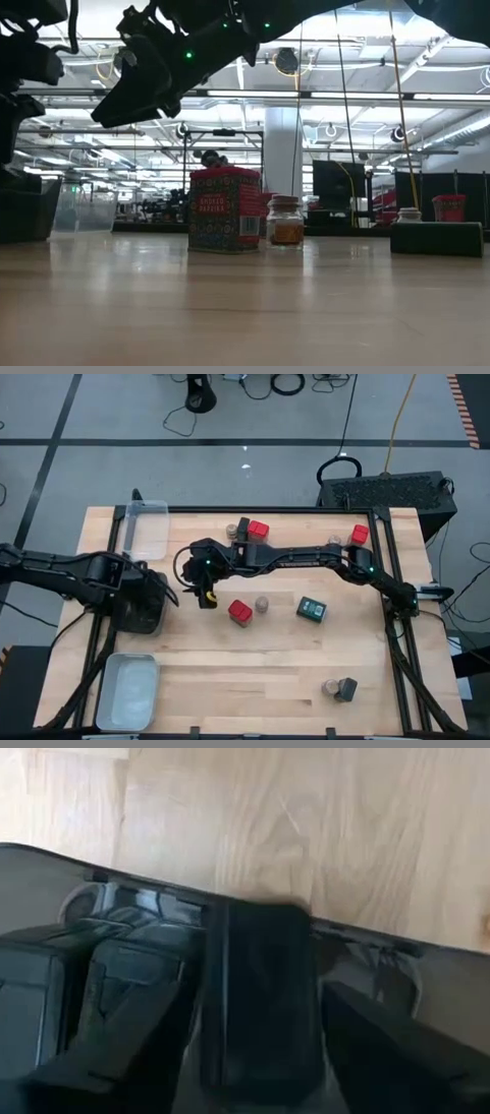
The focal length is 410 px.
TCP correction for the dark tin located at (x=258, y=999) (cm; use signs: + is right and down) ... (+0.1, -0.8)
